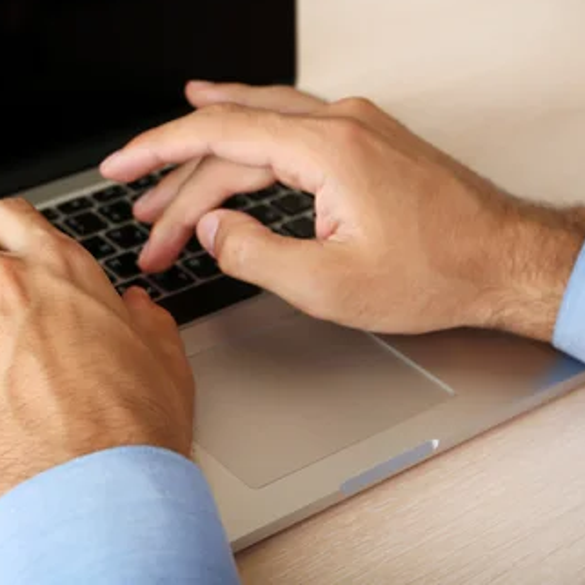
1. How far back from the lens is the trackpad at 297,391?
80.0 cm
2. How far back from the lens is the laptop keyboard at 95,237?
89.1 cm
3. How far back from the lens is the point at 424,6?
112.4 cm
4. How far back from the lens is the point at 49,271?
79.7 cm
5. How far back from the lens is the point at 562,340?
81.0 cm
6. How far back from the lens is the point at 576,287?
81.5 cm
